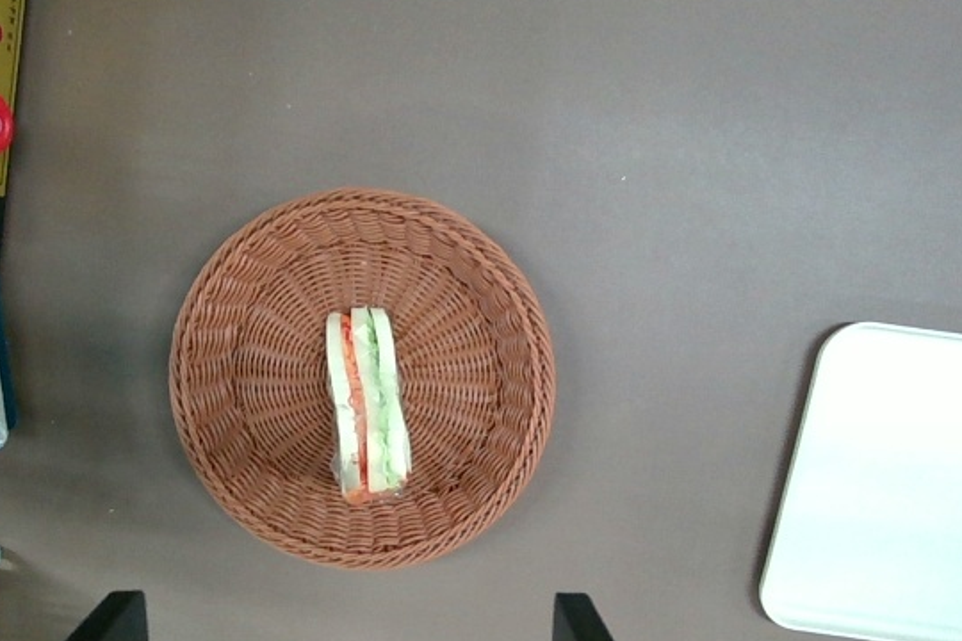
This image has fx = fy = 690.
Before I pick it up, is the round reddish-brown basket wider than 70 centimeters?
Answer: Nope
Could you tell me how far apart the round reddish-brown basket @ (243,301) and the cream tray @ (884,497) really are?
Answer: 54.8 centimeters
